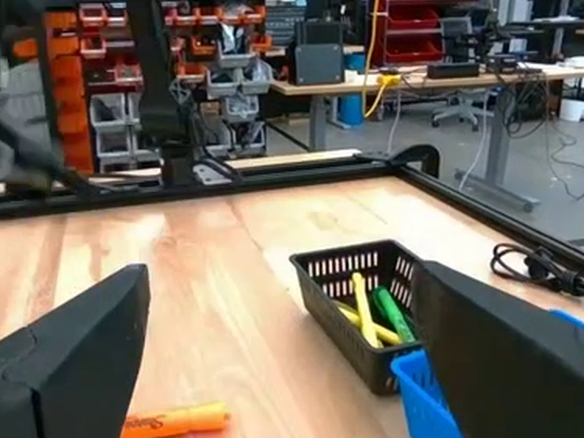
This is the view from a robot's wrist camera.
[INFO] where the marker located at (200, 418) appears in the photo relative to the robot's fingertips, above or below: below
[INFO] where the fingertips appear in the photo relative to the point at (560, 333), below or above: above
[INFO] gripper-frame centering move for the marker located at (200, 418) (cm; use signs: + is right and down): (-3.1, 20.9)
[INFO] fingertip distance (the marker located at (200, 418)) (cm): 27.3
